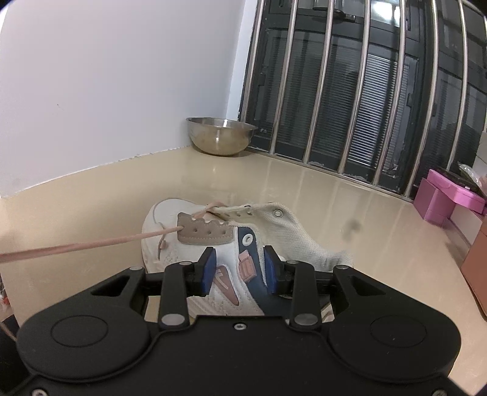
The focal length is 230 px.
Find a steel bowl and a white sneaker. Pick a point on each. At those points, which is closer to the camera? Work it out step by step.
Steel bowl: pixel (217, 136), depth ≈ 61.8 cm
White sneaker: pixel (237, 231), depth ≈ 16.5 cm
Comparison: 16.5 < 61.8
Closer to the camera: white sneaker
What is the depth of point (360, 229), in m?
0.367
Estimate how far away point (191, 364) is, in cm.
3.8
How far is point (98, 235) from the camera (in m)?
0.244
